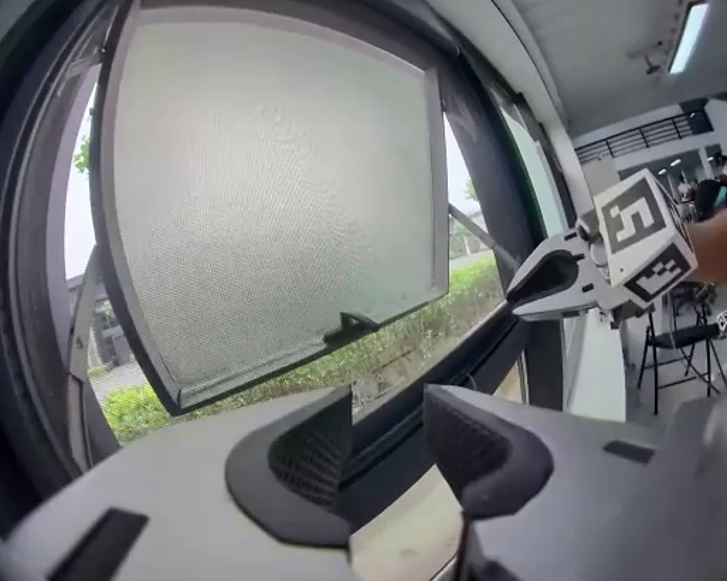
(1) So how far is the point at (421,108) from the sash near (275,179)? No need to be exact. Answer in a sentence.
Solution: I get 515 millimetres.
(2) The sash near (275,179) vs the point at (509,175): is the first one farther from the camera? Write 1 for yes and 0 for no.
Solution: 0
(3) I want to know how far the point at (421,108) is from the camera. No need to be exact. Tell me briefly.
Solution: Approximately 526 millimetres.
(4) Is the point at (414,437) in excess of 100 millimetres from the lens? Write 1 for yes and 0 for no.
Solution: 1
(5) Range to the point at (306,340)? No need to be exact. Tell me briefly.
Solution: About 478 millimetres from the camera.
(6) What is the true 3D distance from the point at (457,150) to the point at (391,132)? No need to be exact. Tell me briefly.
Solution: Approximately 222 millimetres.
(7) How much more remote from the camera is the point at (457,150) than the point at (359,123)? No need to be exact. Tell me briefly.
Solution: 115 millimetres farther.
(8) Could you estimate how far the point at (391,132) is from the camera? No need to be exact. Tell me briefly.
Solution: 491 millimetres.
